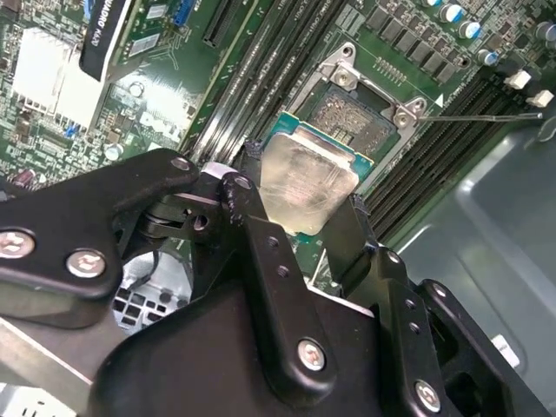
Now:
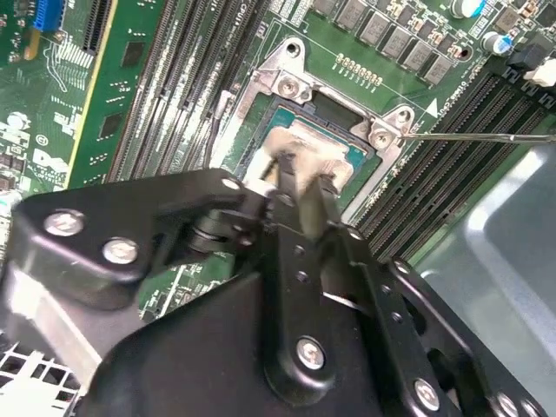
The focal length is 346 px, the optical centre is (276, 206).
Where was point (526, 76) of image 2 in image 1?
[505, 81]
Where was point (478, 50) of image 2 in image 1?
[474, 61]
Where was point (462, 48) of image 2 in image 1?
[463, 59]
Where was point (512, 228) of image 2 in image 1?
[490, 191]
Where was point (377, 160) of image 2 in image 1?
[397, 136]
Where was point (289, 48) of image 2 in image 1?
[345, 50]
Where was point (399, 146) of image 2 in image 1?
[414, 126]
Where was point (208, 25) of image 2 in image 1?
[290, 30]
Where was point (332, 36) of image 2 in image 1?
[375, 44]
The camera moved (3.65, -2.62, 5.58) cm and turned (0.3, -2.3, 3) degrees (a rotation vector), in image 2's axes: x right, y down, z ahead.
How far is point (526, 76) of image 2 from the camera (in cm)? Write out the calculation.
Same point in image 1: (505, 81)
Lens distortion: small
Corrected for the turn = (505, 81) rotated by (-0.3, 2.3, -3) degrees = (518, 67)
Shift in y = 67 - 76 = -9 px, too small to triangulate
Depth ≈ 13.2 cm
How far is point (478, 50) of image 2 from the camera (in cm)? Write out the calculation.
Same point in image 1: (474, 61)
Lens distortion: small
Corrected for the turn = (474, 61) rotated by (-0.3, 2.3, -3) degrees = (484, 49)
Shift in x = 484 - 478 = 6 px, too small to triangulate
Depth ≈ 13.7 cm
